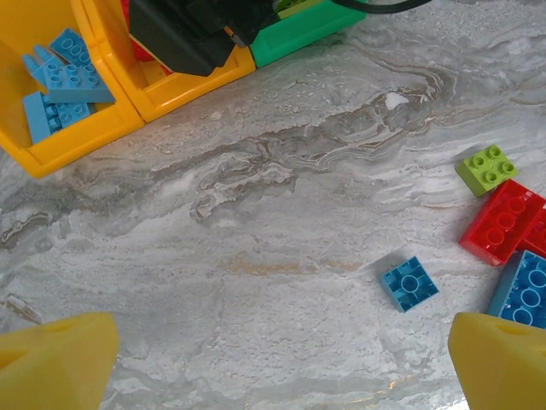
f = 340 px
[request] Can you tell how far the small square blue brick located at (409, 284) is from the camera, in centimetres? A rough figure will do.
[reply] Maybe 26 centimetres.
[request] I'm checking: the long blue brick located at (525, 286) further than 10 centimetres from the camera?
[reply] Yes
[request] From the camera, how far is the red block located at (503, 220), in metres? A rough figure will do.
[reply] It's about 0.26 metres away.
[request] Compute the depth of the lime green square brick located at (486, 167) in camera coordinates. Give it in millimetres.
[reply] Depth: 278 millimetres.
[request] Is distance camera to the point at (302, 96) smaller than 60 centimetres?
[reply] Yes
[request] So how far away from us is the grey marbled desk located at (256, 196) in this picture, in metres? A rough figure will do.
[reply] Around 0.32 metres.
